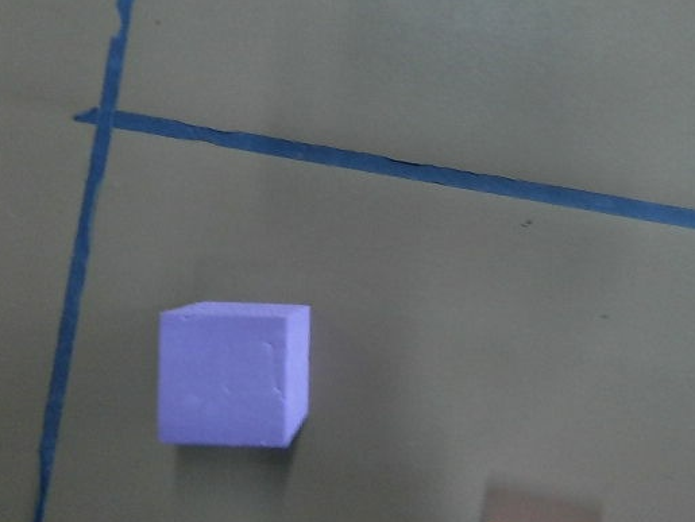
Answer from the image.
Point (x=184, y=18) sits 0.35 meters from the camera.
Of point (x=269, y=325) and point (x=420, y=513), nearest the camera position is point (x=269, y=325).
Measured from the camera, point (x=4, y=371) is 0.37 meters away.
